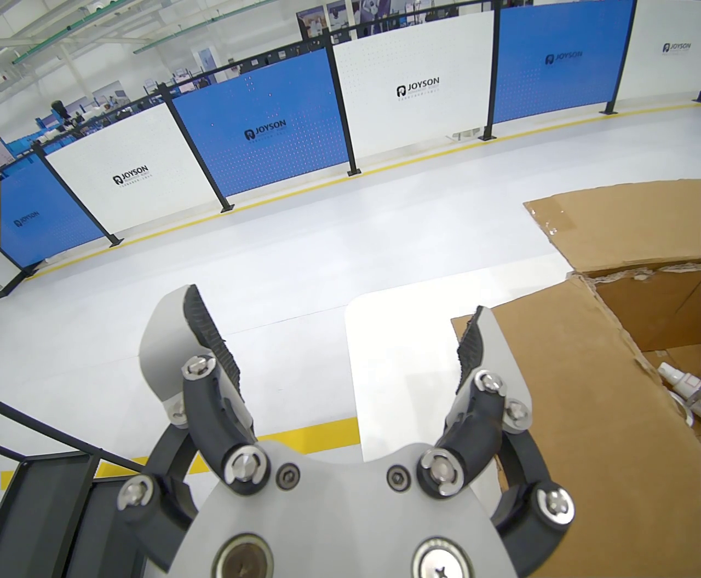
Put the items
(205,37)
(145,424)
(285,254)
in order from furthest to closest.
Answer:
(205,37) → (285,254) → (145,424)

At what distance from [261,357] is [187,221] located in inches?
89.29

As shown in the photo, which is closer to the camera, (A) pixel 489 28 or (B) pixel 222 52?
(A) pixel 489 28

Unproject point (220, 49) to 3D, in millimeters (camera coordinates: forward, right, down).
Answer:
(3915, -1908, -3926)

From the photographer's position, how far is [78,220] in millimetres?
2708

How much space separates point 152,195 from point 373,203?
2310mm

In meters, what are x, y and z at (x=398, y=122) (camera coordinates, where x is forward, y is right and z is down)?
(2.508, 0.564, -1.694)

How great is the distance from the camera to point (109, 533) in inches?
32.30

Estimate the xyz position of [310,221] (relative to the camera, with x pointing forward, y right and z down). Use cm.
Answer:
(226.8, -26.2, -64.3)

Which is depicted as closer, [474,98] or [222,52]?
[474,98]

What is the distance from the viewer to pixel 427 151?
2.81 metres

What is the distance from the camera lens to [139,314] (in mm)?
1848

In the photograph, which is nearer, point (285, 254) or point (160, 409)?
point (160, 409)

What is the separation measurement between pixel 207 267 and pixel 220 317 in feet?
2.13

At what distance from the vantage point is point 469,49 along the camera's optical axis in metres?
2.14

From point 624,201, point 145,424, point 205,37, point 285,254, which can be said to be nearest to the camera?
point 624,201

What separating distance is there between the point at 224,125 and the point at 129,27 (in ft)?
11.98

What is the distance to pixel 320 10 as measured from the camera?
3665 millimetres

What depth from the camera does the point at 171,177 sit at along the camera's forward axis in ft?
8.46

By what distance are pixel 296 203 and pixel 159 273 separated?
1.39 metres

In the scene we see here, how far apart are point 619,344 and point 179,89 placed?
3183 millimetres

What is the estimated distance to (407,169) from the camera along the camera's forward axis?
259.1 cm

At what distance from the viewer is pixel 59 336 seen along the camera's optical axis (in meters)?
1.89
